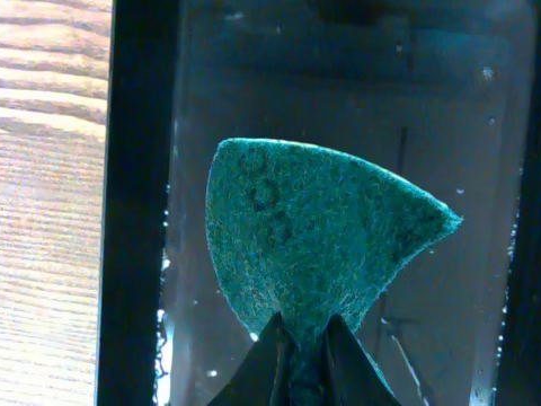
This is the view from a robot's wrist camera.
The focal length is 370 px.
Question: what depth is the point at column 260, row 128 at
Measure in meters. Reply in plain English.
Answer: From the viewpoint of this photo, the point at column 260, row 128 is 0.177 m away.

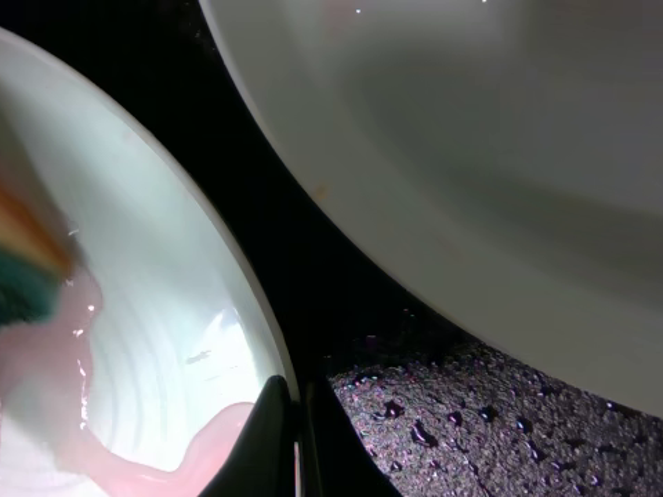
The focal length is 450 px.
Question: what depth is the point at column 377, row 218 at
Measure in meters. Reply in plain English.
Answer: From the viewpoint of this photo, the point at column 377, row 218 is 0.086 m away.

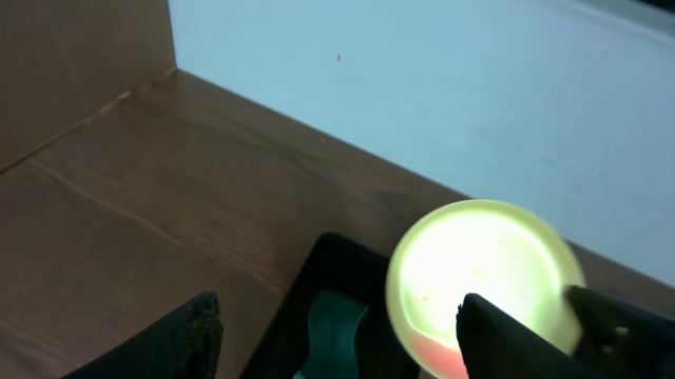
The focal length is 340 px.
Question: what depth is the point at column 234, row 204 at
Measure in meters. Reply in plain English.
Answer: From the viewpoint of this photo, the point at column 234, row 204 is 0.549 m away.

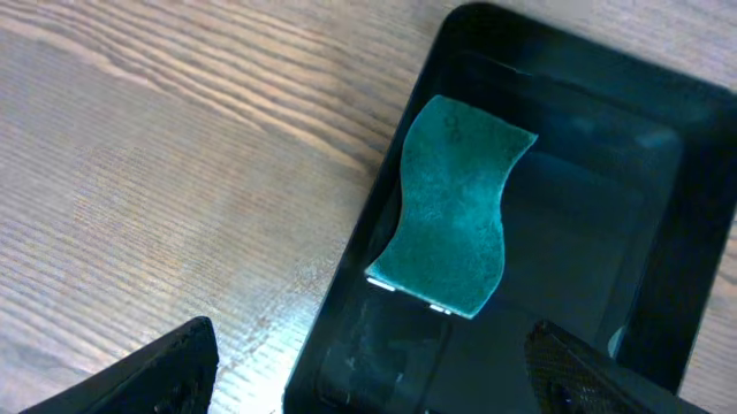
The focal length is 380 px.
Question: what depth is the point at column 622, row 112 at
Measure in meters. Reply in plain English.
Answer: From the viewpoint of this photo, the point at column 622, row 112 is 0.235 m away.

